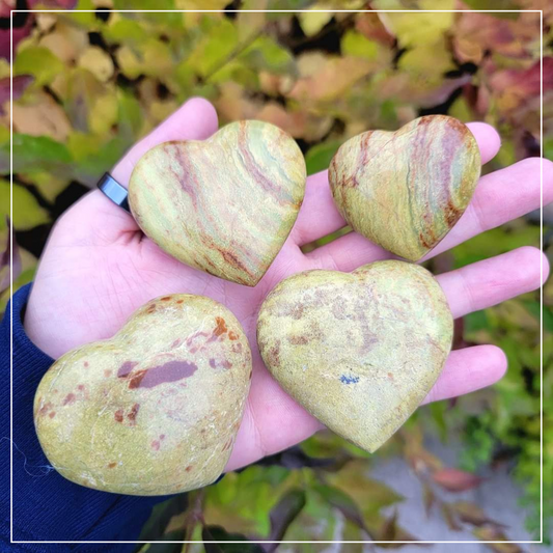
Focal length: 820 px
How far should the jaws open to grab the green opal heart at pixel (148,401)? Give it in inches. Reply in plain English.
The green opal heart at pixel (148,401) is approximately 3in in width.
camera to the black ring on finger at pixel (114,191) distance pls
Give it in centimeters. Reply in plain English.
The estimated depth of the black ring on finger at pixel (114,191) from the camera is 29cm.
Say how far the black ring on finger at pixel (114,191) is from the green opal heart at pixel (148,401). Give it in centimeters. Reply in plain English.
The real-world distance between the black ring on finger at pixel (114,191) and the green opal heart at pixel (148,401) is approximately 8cm.
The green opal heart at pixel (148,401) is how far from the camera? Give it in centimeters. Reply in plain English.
From the lens, the green opal heart at pixel (148,401) is about 25cm away.
